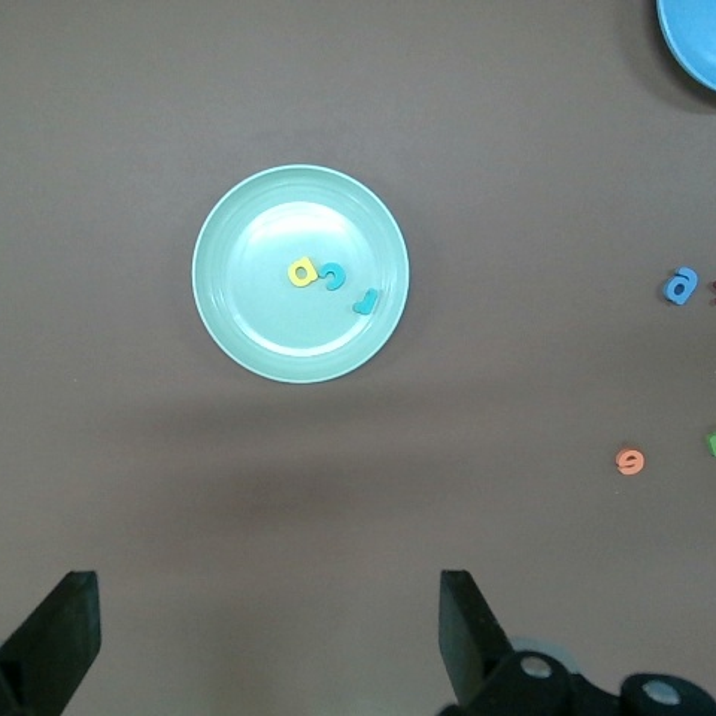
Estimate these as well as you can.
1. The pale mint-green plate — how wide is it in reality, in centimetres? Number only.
19.9
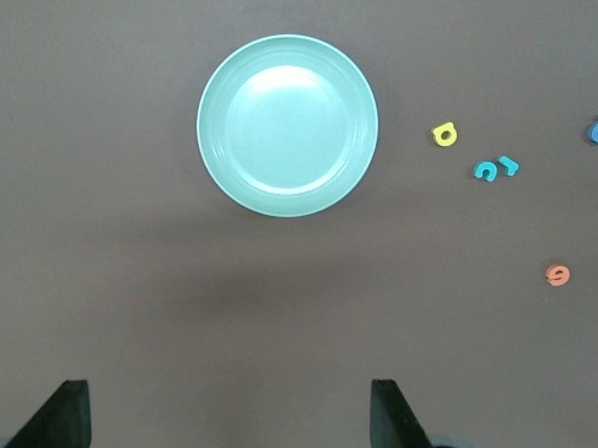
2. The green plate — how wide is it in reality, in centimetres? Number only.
19.8
